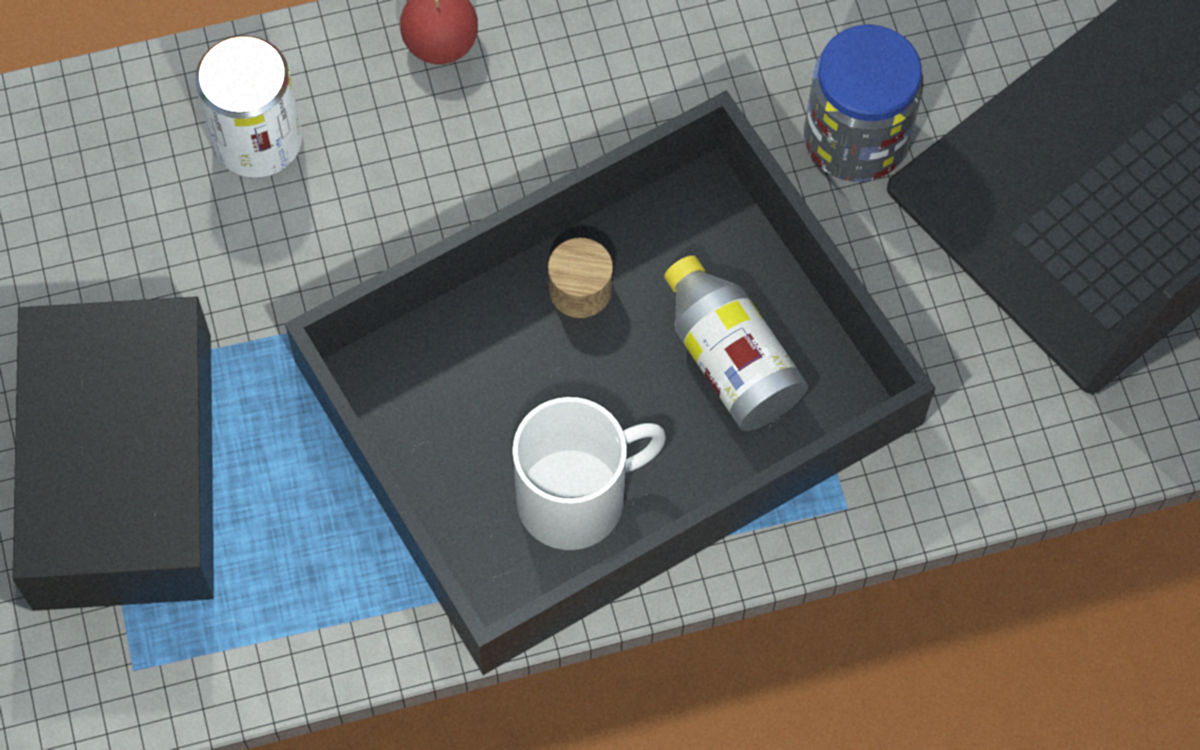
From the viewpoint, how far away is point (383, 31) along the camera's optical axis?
84.51 inches

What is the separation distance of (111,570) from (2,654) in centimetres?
12.8

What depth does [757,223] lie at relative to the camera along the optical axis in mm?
2076

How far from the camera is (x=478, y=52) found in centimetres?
214.0

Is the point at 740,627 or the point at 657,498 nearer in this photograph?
the point at 657,498

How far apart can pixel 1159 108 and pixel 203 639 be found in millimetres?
888

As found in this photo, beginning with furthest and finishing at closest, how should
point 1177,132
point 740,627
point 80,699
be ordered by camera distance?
point 740,627, point 1177,132, point 80,699

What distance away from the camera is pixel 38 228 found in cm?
207.3

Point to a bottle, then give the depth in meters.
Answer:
(733, 346), 1.967 meters

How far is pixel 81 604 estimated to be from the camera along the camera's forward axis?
1939 mm

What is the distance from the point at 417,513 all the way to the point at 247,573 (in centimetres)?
13.8

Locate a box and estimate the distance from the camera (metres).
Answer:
(113, 454), 1.914 metres

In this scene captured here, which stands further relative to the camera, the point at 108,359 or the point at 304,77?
the point at 304,77

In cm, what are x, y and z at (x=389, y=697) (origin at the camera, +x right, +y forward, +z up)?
(-15.8, 192.3, -24.3)

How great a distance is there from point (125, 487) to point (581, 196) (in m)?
0.429

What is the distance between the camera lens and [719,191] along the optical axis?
2087mm

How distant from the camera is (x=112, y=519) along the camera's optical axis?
189.4 cm

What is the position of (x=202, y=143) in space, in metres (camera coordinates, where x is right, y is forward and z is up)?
(-0.328, 2.104, 0.190)

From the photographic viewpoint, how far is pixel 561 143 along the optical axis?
2.107 m
